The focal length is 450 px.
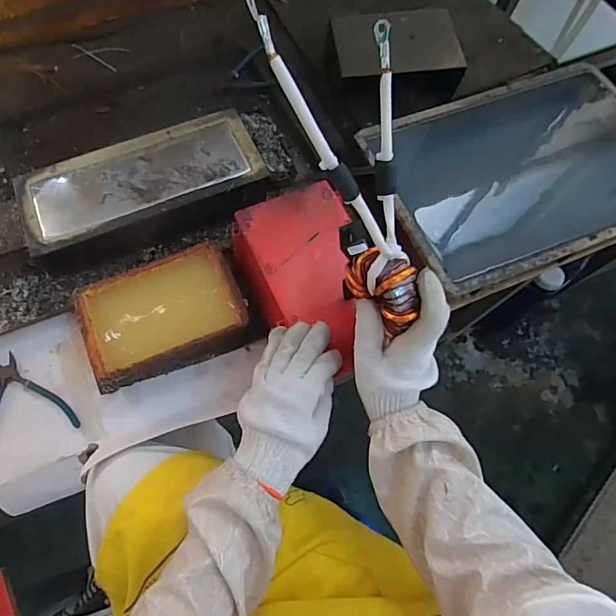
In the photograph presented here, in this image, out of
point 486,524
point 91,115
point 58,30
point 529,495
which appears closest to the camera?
point 486,524

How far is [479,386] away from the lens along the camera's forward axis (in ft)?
4.88

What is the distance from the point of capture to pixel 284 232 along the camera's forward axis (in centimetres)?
56.1

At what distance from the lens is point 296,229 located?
564 millimetres

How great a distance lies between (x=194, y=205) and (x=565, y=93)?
0.66 meters

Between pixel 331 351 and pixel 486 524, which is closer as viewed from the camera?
pixel 486 524

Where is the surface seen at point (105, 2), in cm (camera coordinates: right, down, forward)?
(-41.2, -61.9, 82.7)

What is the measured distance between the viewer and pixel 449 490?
16.63 inches

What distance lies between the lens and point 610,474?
1319 mm

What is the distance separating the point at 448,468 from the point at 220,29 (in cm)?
89.9

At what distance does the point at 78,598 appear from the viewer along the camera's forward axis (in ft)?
2.60

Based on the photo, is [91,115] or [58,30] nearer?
[91,115]

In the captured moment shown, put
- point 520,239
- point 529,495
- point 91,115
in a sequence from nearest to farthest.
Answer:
point 91,115 → point 520,239 → point 529,495

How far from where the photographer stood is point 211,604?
368 mm

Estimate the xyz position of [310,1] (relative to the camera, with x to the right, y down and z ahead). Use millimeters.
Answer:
(-1, -648, 928)

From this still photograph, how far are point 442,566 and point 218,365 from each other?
0.33 metres

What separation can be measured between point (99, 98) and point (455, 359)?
1242 millimetres

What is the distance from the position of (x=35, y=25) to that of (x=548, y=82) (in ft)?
3.08

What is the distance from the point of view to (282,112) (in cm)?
76.5

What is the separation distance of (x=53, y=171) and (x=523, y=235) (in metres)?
1.01

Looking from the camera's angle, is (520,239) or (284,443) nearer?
(284,443)

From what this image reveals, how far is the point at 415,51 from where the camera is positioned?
2.533 ft

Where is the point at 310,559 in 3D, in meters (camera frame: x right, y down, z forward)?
(-0.003, 0.257, 0.478)
